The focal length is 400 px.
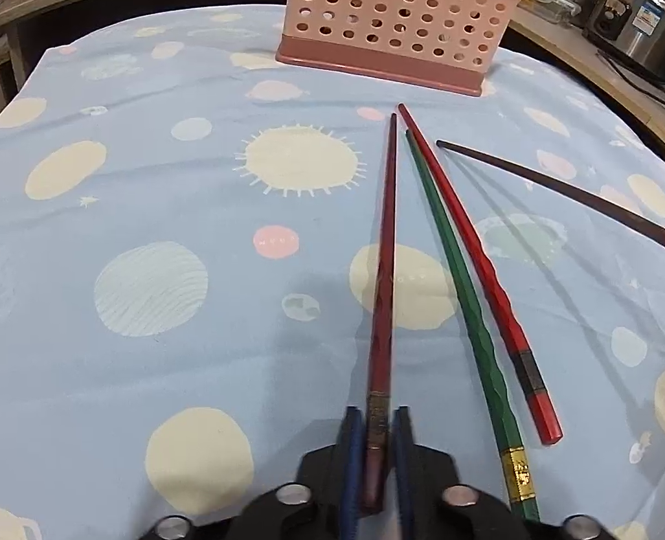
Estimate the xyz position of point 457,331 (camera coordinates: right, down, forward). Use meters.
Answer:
(0.050, 0.024, 0.152)

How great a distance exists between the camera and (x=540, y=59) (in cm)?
52.5

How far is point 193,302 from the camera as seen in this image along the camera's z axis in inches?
5.69

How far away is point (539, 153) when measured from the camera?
26.8 cm

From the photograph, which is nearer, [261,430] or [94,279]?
[261,430]

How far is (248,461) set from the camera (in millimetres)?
111

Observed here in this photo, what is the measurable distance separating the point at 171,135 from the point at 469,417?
0.694ft

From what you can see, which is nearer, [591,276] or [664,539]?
[664,539]

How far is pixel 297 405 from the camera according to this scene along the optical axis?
0.12 m

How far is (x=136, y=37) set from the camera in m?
0.32

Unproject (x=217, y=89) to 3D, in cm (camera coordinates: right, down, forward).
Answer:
(-8.2, -12.7, 25.2)

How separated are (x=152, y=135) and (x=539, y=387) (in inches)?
9.35

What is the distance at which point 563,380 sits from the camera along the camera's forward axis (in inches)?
5.63

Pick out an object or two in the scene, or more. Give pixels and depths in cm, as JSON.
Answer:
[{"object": "dark red speckled chopstick", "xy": [384, 283], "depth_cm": 16.2}]

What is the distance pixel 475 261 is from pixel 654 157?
413mm

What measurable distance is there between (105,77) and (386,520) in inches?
13.72

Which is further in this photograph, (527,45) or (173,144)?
(527,45)

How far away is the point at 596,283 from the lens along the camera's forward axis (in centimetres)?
18.5
